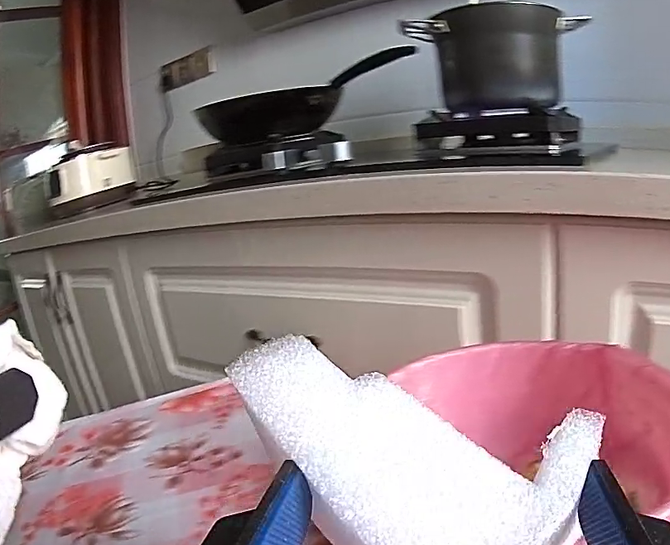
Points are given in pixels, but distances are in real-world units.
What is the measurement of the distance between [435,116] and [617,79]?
1.403ft

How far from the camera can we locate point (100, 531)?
34.3cm

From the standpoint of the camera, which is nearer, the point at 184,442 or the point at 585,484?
the point at 585,484

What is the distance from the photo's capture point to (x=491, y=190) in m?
0.452

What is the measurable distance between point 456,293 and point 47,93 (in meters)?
1.731

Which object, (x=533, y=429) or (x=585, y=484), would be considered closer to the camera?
(x=585, y=484)

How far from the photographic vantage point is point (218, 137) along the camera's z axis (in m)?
0.979

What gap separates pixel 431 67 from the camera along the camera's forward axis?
1.059 m

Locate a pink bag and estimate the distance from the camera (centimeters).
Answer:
(607,394), 34.5 centimeters

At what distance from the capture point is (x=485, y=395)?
0.399 metres

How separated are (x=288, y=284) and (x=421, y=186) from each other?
0.255 metres

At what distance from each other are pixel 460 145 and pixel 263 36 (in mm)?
830

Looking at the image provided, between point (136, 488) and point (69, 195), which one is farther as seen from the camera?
point (69, 195)

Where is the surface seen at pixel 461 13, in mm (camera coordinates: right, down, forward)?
(157, -369, 638)

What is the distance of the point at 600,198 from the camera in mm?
395

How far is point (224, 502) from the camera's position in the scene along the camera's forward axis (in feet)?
1.193

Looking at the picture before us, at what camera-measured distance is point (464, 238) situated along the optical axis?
1.668 feet

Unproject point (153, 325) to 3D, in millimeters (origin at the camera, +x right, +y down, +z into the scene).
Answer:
(-339, 86, 904)
